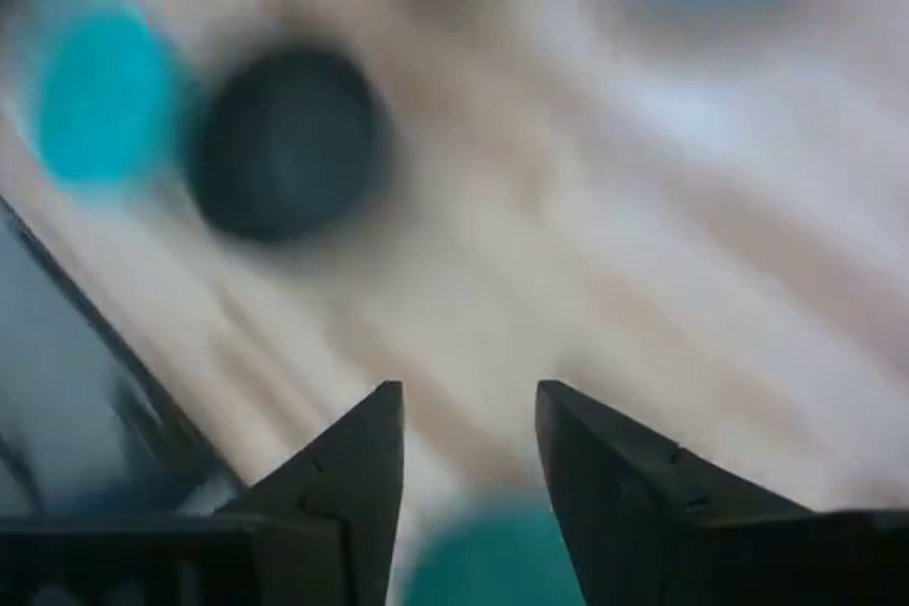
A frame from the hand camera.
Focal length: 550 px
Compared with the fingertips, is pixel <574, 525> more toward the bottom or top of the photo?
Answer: Pixel <574, 525> is closer to the bottom edge than the fingertips.
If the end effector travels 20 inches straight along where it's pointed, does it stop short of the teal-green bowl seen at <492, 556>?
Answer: nope
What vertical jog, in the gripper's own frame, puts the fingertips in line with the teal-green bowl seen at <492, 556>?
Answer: It's 23.9 centimetres down in the gripper's frame.
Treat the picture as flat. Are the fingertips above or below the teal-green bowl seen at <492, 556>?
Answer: The fingertips appear above the teal-green bowl seen at <492, 556> in the picture.
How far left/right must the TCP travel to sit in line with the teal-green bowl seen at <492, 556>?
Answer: Around 4.1 centimetres to the right.
